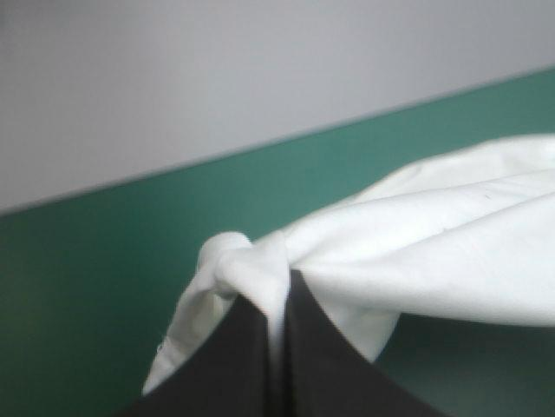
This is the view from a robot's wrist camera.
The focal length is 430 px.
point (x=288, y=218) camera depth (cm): 41.8
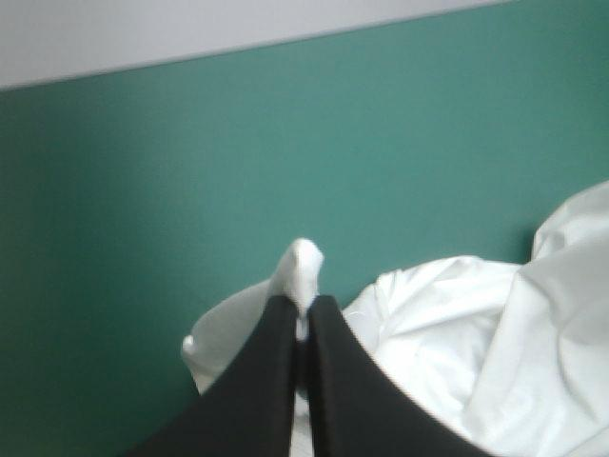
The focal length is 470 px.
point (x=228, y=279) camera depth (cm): 40.5
